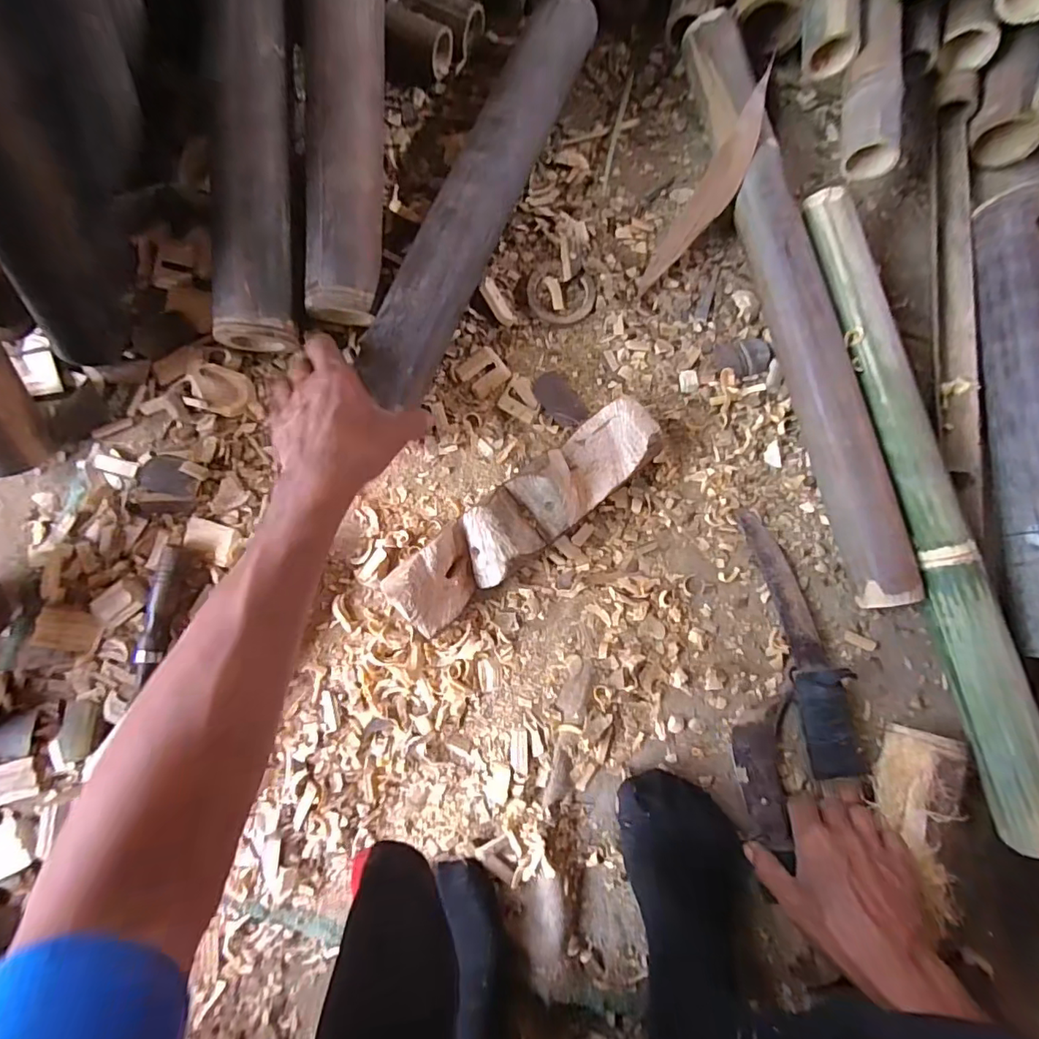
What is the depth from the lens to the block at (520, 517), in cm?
50.8
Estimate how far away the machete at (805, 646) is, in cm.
52.3
